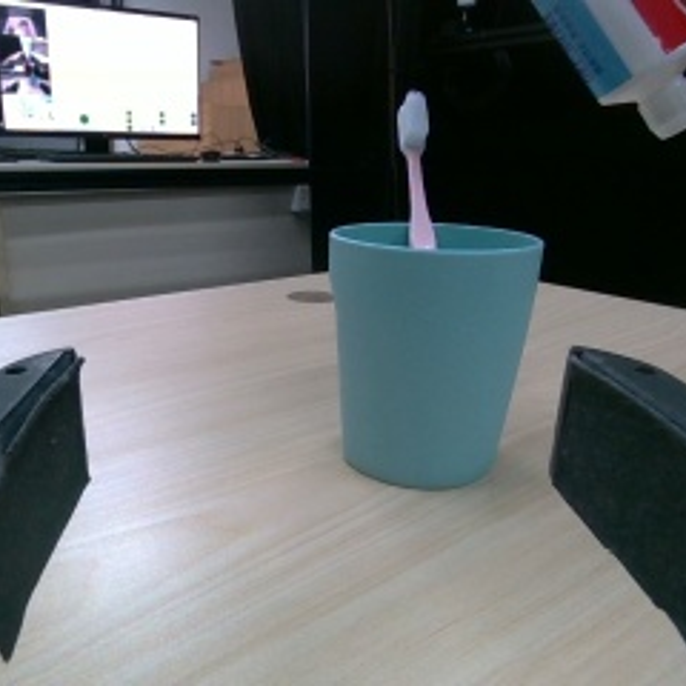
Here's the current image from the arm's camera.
need width of the cup
Round it.
3 inches

What is the distance between the camera and the cup? Round it.
9 inches

From the white cap @ column 670, row 101, how far is the cup @ column 433, row 350? Round it.
5 inches

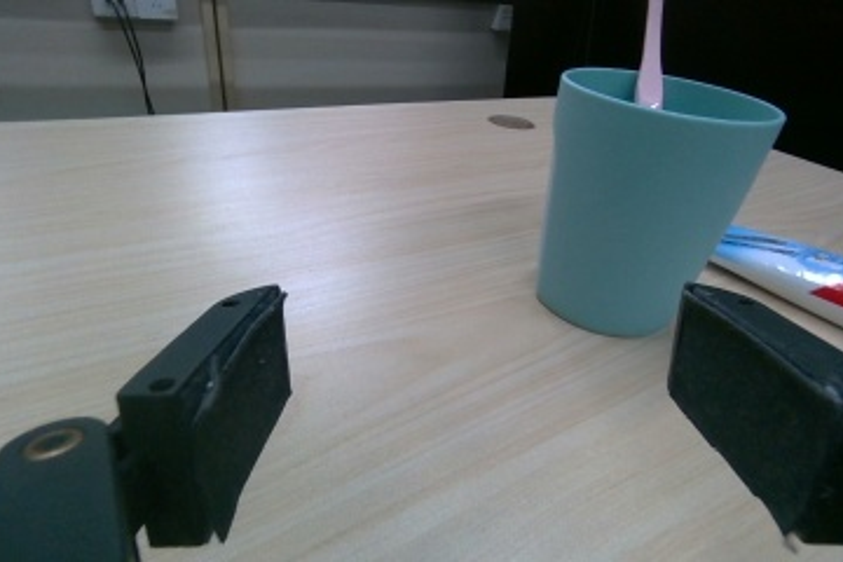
What is the distance between the camera and the cup? Round it.
7 inches

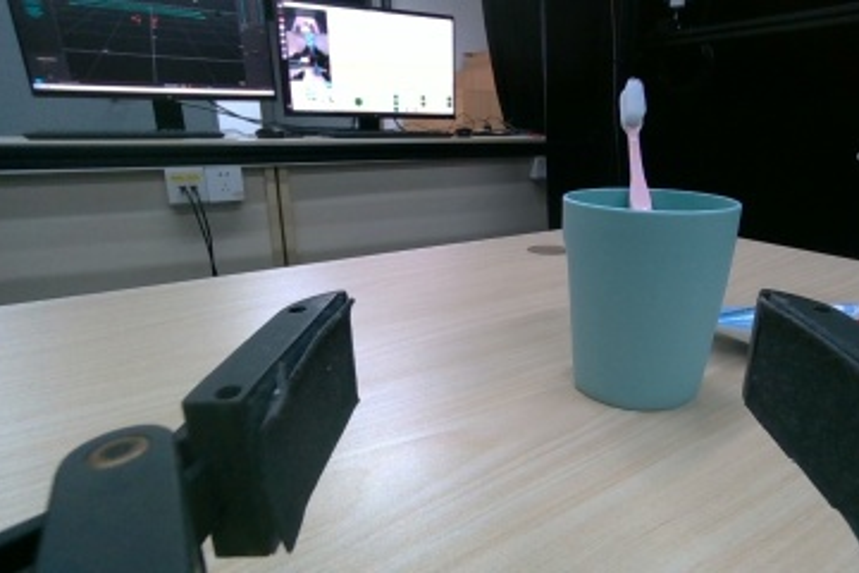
What is the distance between the camera and the pink toothbrush? Round it.
12 inches

